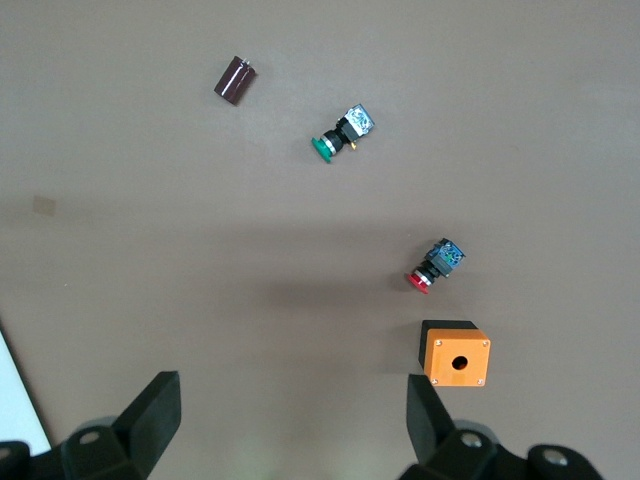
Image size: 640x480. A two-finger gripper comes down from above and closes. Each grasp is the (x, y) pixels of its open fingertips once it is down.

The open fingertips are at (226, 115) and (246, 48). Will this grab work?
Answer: Yes

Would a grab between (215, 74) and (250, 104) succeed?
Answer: Yes

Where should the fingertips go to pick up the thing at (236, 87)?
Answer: [[220, 70], [253, 94]]

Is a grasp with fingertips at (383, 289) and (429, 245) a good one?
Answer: No

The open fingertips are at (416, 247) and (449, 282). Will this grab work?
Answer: Yes

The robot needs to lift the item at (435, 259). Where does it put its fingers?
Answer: [[409, 284], [457, 242]]

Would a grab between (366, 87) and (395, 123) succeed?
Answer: No

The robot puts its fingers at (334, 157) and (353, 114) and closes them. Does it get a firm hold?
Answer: No

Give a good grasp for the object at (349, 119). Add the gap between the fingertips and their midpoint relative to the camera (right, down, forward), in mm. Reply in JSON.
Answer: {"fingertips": [[330, 117], [357, 154]], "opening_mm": 60, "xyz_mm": [28, -139, 511]}

